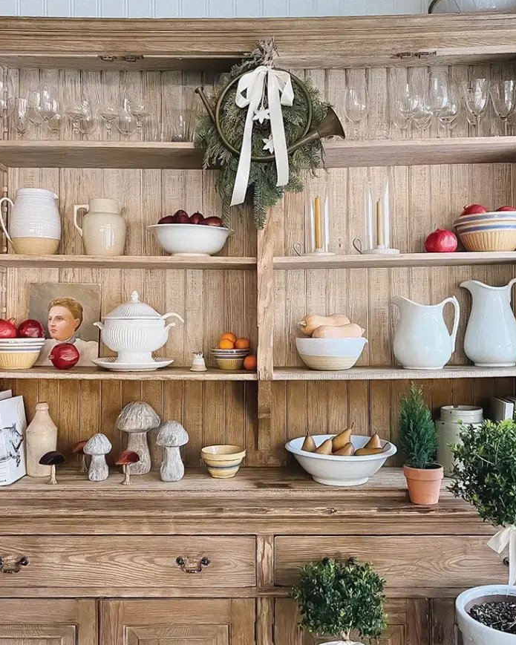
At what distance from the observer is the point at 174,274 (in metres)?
2.17

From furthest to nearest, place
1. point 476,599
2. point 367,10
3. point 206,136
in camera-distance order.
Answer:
1. point 367,10
2. point 206,136
3. point 476,599

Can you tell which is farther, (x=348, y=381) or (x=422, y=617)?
(x=348, y=381)

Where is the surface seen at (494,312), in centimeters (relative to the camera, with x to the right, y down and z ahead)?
(83, -3, 200)

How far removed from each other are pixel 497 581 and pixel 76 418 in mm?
1523

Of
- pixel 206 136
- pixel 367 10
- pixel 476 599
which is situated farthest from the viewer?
pixel 367 10

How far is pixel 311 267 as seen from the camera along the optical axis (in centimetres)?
209

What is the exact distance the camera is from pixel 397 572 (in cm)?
170

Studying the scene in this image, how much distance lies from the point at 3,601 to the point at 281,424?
105cm

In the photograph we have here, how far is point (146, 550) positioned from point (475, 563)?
98cm

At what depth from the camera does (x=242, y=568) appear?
5.59ft

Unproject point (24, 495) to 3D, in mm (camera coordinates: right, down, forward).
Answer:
(-730, 542, 1800)

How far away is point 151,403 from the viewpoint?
2152mm

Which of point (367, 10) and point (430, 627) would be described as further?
point (367, 10)

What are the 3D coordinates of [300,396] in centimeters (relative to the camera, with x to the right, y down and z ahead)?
(16, 28, 216)

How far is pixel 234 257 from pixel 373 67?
0.85 m

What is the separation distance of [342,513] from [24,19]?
1.83 metres

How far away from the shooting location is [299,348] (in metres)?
1.98

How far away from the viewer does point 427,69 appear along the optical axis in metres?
2.13

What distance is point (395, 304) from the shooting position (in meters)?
2.10

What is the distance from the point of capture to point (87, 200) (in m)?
2.16

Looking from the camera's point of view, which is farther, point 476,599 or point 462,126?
point 462,126

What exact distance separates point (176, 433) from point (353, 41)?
140 cm
